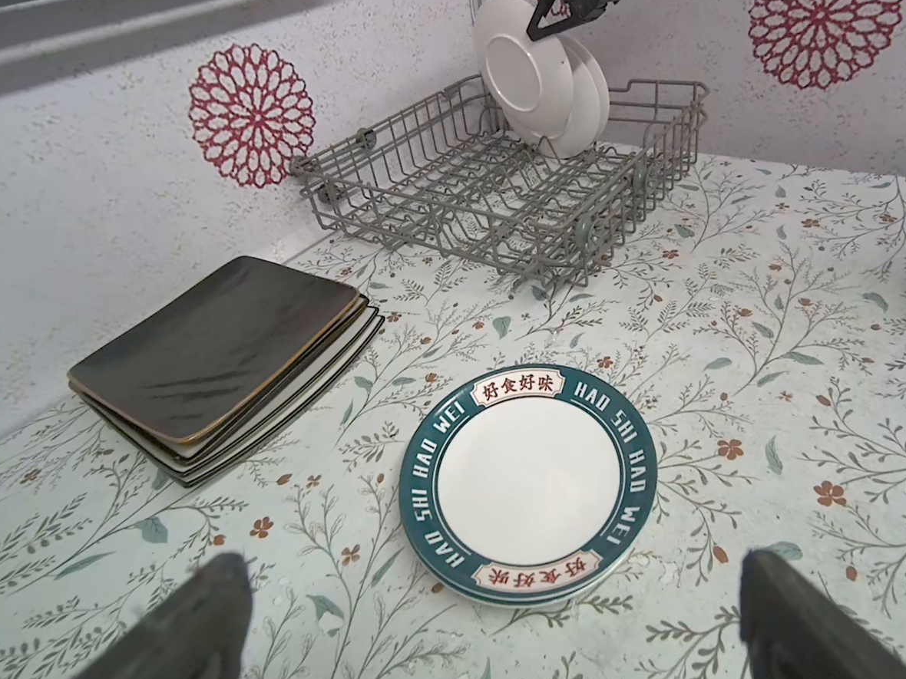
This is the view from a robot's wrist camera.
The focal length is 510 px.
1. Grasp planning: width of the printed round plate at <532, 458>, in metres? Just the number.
0.176
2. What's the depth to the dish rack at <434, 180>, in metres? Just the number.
0.822
